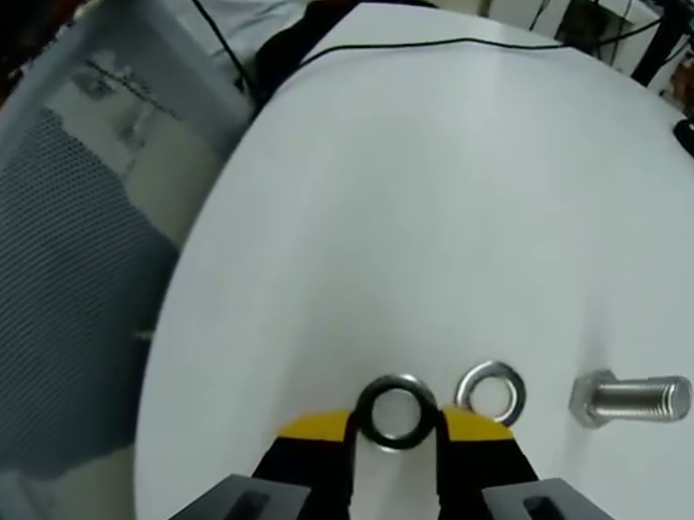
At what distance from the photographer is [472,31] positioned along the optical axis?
9.22 inches

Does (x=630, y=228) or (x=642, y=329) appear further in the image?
(x=630, y=228)

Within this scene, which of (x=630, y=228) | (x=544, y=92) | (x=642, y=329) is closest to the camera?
(x=642, y=329)

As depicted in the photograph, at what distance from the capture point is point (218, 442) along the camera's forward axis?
127mm

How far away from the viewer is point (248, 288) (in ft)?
0.509

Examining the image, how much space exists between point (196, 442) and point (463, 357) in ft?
0.490

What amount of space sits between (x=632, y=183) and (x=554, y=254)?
0.386 feet

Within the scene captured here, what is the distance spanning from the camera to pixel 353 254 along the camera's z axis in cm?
15.3

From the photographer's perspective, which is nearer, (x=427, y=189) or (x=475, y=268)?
(x=475, y=268)

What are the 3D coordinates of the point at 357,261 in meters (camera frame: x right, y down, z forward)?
(0.005, 0.001, 0.152)

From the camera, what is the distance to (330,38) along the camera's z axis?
0.816ft

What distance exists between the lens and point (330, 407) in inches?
5.01

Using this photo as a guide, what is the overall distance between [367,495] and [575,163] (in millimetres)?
240

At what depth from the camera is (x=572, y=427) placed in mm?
103

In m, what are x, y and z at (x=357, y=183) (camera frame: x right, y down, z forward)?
(0.005, -0.044, 0.169)

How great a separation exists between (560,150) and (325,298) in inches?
7.35

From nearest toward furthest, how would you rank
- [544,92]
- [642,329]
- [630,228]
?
[642,329]
[630,228]
[544,92]

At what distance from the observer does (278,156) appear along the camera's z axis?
18.7 cm

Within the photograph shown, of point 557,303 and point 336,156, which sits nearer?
point 557,303

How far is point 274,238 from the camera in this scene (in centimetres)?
16.4

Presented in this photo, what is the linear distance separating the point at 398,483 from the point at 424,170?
16.8cm

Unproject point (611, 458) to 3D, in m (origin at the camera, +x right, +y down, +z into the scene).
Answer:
(0.142, 0.109, 0.088)

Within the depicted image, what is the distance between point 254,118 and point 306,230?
124mm
